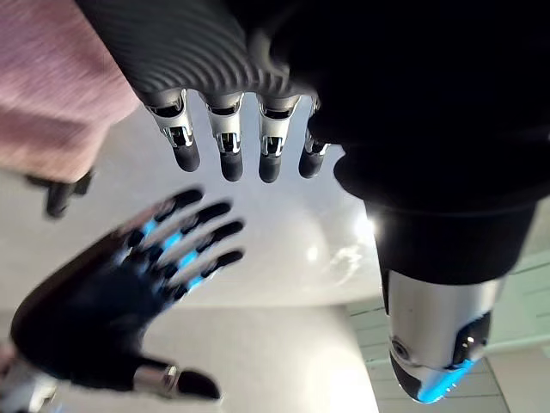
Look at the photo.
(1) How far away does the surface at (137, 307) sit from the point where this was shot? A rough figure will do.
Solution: Estimated at 22 cm.
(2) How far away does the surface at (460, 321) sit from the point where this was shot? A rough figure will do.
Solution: Estimated at 10 cm.
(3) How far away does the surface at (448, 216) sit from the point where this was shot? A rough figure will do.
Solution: Estimated at 6 cm.
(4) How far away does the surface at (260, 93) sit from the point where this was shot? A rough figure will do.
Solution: Estimated at 9 cm.
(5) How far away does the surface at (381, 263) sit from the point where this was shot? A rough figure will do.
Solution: Estimated at 9 cm.
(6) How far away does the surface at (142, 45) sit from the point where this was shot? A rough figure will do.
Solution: Estimated at 7 cm.
